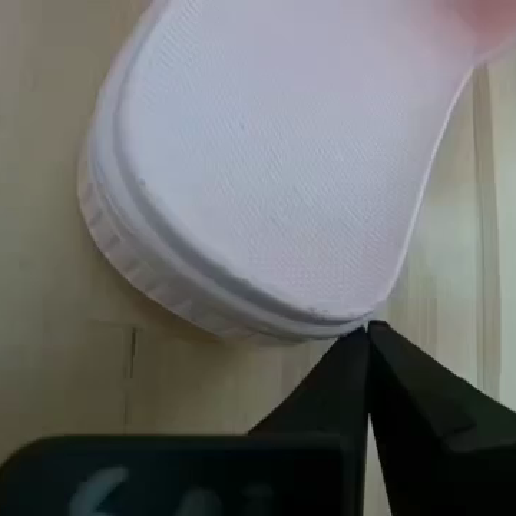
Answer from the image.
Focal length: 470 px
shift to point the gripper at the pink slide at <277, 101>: 2.0 cm left, then 5.4 cm up
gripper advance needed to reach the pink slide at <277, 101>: 1.6 cm
